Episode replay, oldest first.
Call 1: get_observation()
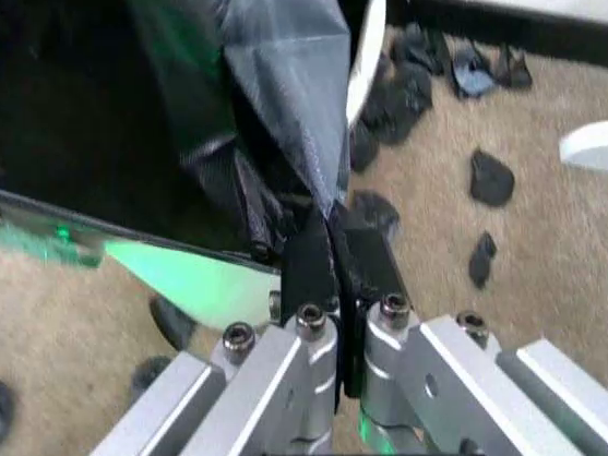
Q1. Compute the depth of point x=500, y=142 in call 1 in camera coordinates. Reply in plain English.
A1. About 19.8 in from the camera.

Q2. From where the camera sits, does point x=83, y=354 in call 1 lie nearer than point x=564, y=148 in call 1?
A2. yes

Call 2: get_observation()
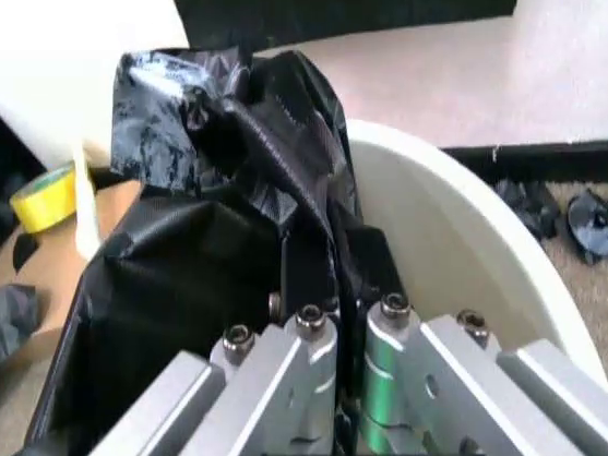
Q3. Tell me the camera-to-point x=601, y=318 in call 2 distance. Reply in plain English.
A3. That's 15.6 in.

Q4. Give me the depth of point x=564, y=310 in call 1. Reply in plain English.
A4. It's about 16.8 in away.

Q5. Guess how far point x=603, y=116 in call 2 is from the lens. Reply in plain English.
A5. Somewhere near 15.7 in.

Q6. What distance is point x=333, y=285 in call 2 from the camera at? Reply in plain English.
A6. About 4.0 in.

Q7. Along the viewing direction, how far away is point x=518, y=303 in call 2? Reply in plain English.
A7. Somewhere near 7.0 in.

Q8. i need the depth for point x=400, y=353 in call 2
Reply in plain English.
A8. Close to 3.4 in.

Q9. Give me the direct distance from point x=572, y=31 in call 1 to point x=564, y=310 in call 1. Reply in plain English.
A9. It comes to 11.9 in.

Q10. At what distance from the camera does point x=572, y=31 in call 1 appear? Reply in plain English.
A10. It's 20.0 in away.

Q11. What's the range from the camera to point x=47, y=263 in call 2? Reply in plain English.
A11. The depth is 20.9 in.

